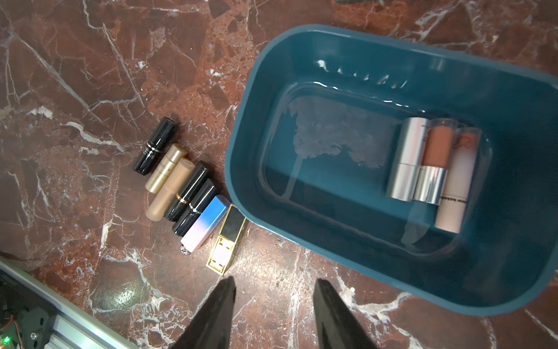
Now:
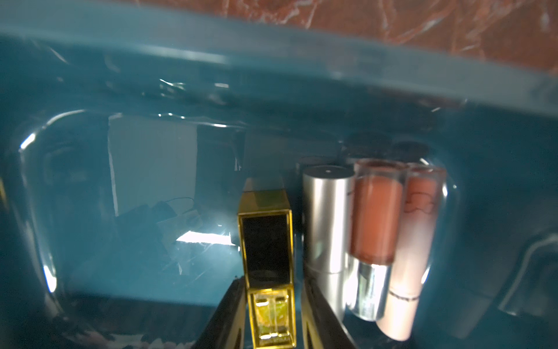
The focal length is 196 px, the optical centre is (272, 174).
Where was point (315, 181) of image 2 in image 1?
[410, 119]
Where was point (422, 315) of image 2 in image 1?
[466, 230]
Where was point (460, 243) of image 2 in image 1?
[492, 179]
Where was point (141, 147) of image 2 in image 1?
[327, 99]
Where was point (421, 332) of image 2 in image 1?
[465, 243]
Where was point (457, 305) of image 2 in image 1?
[490, 218]
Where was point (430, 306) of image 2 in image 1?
[472, 223]
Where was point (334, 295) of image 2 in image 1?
[411, 180]
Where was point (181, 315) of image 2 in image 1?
[311, 192]
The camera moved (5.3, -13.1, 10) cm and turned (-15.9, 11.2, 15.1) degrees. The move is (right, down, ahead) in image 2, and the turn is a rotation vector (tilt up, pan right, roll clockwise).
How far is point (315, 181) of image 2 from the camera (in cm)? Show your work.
In image 1: (410, 119)
Lens distortion: small
With the camera's turn undone = (410, 119) rotated by (15.9, -11.2, -15.1) degrees = (348, 32)
Shift in y = 32 − 181 = -149 px
Pixels from centre = 32 − 174 = -142 px
Depth = (focal length × move down − pixels from centre × move ahead) ÷ shift = (196 × (-13.1) − (-142) × 10) ÷ (-149) = (-2567.6 − (-1420)) ÷ (-149) = -1147.6 ÷ (-149) = 7.7 cm
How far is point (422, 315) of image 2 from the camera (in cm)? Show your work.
In image 1: (466, 230)
Lens distortion: small, but non-square pixels can throw off triangulation
Depth ≈ 11.9 cm
